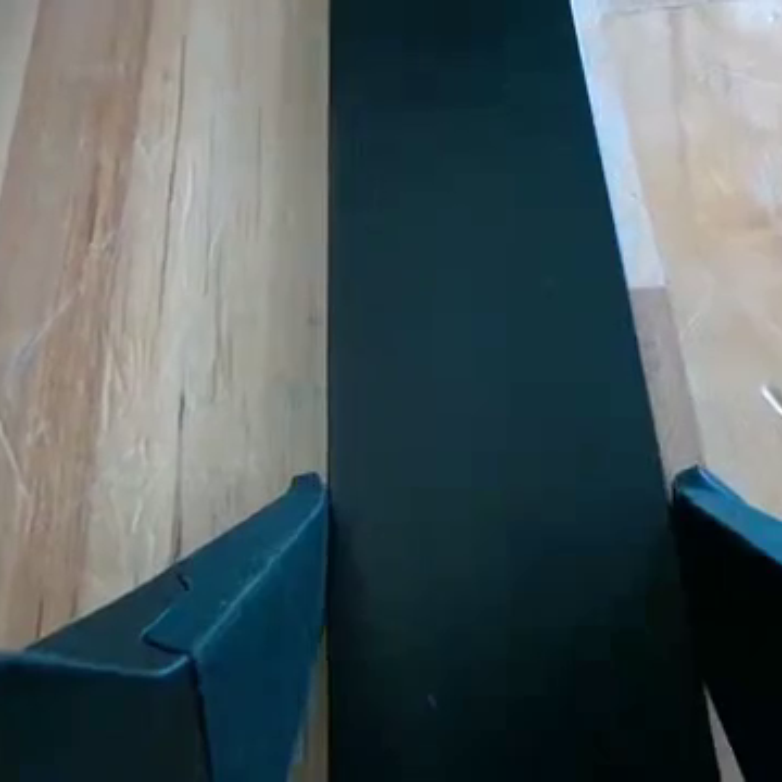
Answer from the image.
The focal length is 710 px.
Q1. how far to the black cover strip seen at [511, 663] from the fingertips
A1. I estimate 3.0 cm.

